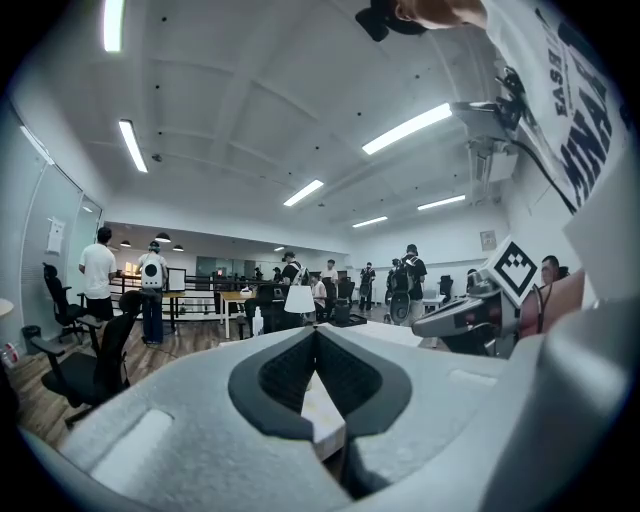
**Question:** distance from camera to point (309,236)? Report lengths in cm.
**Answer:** 508.1cm

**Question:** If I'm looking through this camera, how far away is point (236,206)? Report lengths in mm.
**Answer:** 3635mm

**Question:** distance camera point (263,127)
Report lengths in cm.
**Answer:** 218.7cm

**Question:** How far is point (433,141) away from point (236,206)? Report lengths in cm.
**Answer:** 465.7cm

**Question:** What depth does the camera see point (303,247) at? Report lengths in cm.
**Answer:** 486.7cm

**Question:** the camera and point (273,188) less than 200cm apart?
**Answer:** no

